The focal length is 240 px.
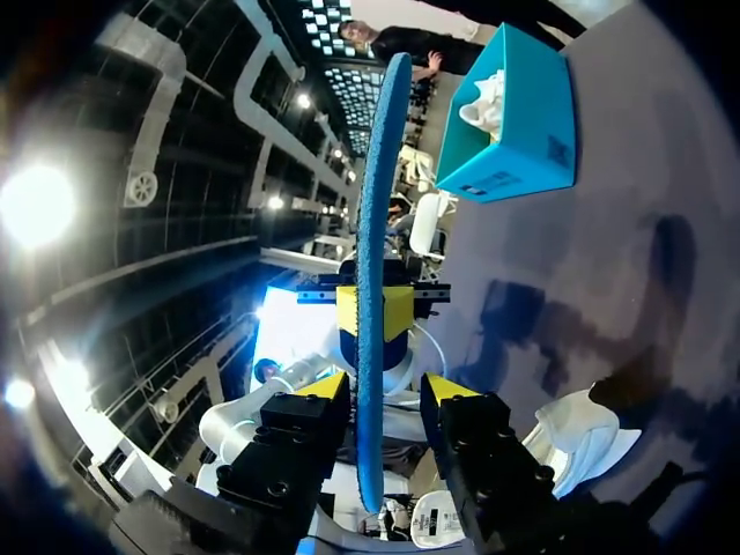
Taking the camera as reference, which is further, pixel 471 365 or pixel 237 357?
pixel 237 357

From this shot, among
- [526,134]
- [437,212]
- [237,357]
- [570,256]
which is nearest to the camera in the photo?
[526,134]

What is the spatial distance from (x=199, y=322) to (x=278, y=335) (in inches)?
155.65

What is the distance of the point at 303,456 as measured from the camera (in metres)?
0.062

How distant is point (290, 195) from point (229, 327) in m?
4.068

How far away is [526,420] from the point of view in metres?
0.274

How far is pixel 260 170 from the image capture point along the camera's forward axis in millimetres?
4938

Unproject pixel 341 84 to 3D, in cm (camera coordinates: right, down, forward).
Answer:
(-130.3, -582.5, 525.0)

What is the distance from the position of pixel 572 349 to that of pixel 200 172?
17.743ft

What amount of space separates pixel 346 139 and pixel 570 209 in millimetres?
8286

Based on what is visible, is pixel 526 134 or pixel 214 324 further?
pixel 214 324

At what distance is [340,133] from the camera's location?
269.67 inches

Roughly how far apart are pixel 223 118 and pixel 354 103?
412.6cm

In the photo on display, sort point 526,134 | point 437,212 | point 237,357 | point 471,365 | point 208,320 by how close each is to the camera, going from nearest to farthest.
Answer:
1. point 526,134
2. point 471,365
3. point 437,212
4. point 208,320
5. point 237,357

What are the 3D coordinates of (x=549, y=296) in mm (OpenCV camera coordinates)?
(242, 18, 302)

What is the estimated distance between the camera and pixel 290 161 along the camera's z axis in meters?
5.899

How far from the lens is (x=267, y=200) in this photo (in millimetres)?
5573

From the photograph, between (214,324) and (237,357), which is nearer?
(214,324)

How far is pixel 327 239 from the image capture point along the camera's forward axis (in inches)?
268.17

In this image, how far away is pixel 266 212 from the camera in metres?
5.670

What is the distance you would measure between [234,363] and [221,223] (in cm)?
356.9

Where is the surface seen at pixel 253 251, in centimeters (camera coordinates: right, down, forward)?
(-340.7, -84.9, 556.7)

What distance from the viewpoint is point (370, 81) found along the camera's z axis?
500.2 cm
